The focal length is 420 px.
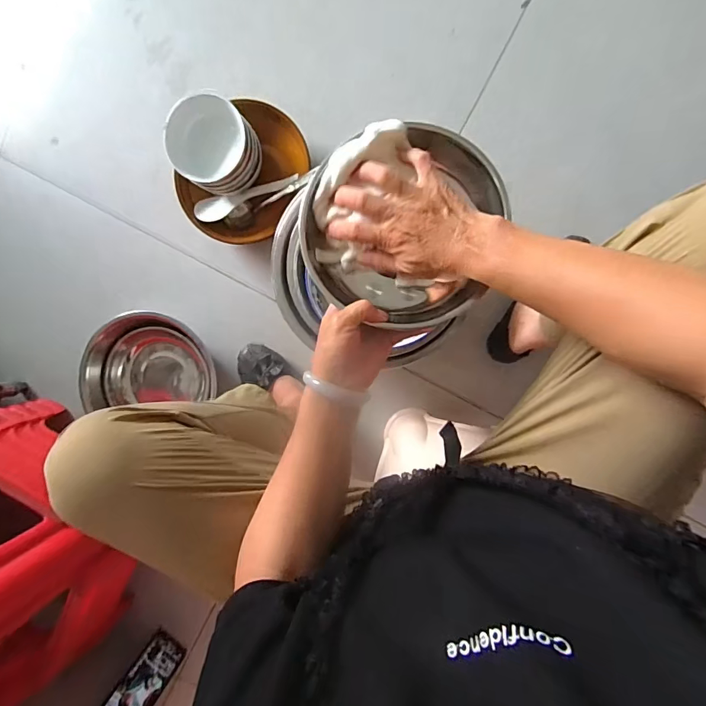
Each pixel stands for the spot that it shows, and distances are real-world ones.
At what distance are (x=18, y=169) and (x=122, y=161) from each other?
0.247 meters

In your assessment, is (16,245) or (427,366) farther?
(16,245)

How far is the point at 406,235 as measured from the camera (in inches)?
16.15

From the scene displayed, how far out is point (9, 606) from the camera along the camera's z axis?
0.509 m

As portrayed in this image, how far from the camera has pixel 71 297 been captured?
950 mm

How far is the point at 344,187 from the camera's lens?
1.428ft

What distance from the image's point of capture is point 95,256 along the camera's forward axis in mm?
941

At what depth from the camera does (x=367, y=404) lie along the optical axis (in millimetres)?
799

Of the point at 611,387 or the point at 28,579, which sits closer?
the point at 611,387

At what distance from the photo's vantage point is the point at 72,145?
2.760ft

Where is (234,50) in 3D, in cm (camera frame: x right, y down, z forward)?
(-22.1, -55.7, 77.9)

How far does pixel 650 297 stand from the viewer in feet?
0.999

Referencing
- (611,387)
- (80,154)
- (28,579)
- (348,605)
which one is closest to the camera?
(348,605)

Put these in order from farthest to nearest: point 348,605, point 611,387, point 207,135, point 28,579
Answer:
point 207,135 > point 28,579 > point 611,387 > point 348,605

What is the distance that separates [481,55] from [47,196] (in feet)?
2.961

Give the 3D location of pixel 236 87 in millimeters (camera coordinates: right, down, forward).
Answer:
(-219, -493, 788)

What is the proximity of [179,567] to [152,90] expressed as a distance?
2.735 feet

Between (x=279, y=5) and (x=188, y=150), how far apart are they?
1.141 feet

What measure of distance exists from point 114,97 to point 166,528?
0.816 meters

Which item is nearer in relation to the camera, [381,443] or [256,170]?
[256,170]

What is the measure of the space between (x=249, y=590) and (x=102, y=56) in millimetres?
970

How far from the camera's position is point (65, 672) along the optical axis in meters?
0.738

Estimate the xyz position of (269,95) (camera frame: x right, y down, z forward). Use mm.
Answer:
(-158, -481, 795)
